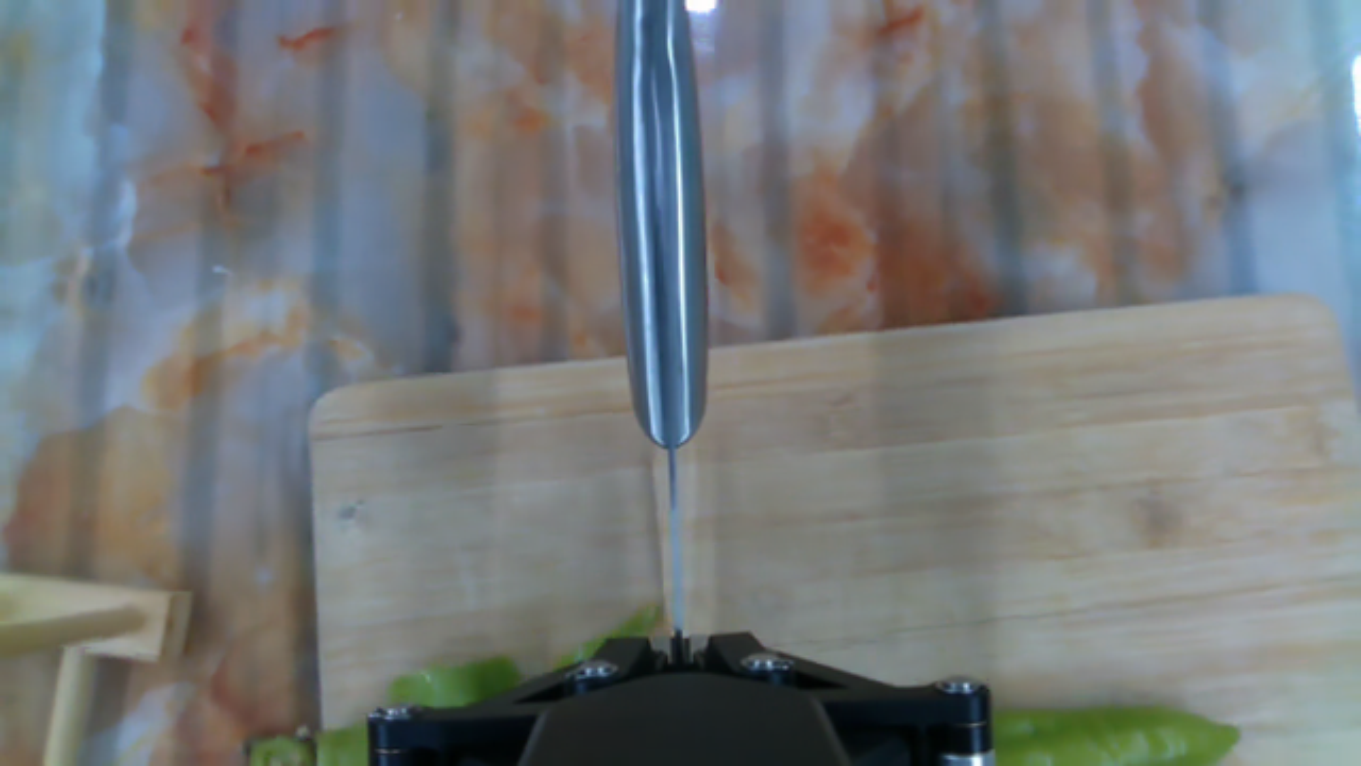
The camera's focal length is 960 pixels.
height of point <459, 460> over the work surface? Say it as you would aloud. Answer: Two centimetres.
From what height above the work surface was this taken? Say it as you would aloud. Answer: Thirty-three centimetres.
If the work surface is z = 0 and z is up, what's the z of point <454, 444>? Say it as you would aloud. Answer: Two centimetres.
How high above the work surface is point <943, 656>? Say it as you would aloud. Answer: Two centimetres.
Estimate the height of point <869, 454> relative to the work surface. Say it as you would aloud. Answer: Two centimetres.
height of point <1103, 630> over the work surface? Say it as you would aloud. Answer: Two centimetres.
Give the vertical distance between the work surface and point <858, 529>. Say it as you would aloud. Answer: Two centimetres.
